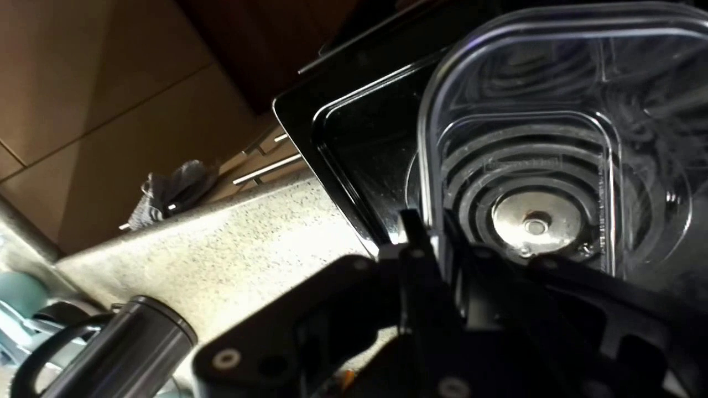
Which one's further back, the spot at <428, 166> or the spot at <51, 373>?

spot at <51, 373>

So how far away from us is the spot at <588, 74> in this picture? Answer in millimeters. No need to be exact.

186

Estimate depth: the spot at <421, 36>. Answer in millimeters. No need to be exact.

228

